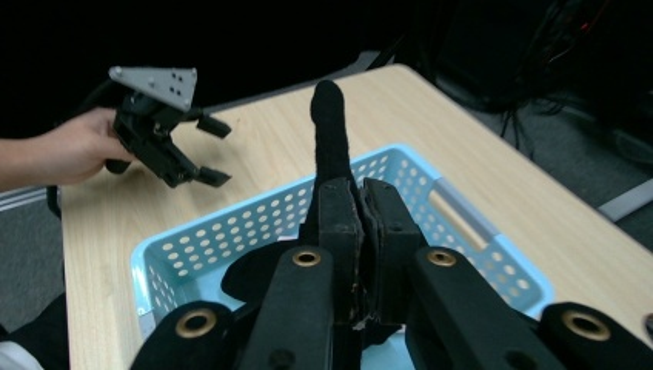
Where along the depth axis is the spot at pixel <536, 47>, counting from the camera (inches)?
58 inches
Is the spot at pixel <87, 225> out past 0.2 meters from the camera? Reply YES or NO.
YES
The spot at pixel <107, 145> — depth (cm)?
34 centimeters
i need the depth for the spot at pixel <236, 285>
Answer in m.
0.33 meters
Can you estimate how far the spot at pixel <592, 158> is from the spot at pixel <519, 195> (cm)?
136 centimeters
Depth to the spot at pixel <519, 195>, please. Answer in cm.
45 centimeters
